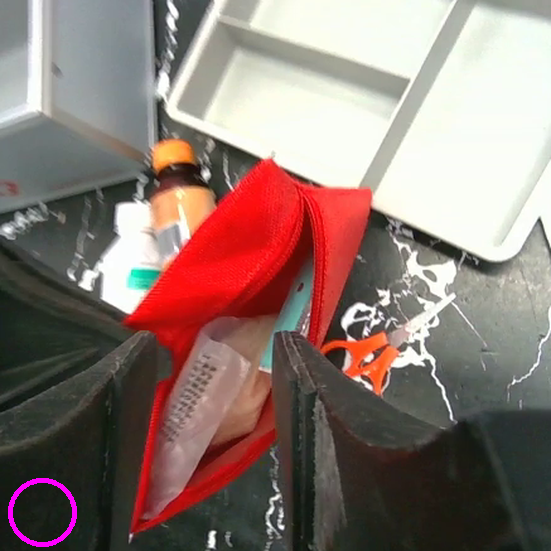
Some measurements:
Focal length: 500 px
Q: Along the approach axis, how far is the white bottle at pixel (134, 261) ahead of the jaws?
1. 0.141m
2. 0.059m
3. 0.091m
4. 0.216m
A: 1
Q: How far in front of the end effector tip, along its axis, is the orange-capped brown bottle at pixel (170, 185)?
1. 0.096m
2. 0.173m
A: 2
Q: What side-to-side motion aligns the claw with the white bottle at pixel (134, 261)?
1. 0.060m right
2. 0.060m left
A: 2
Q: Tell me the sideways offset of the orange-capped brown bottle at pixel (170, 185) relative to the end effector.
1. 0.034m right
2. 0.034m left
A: 2
